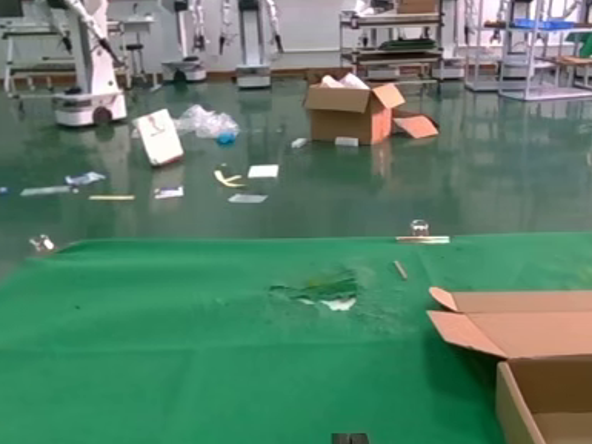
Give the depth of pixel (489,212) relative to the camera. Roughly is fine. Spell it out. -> Nine feet.
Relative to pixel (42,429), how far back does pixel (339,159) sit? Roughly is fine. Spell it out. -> Eleven feet.
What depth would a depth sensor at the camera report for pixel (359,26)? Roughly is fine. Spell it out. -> Seventeen feet.
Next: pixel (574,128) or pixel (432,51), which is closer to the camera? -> Pixel (574,128).
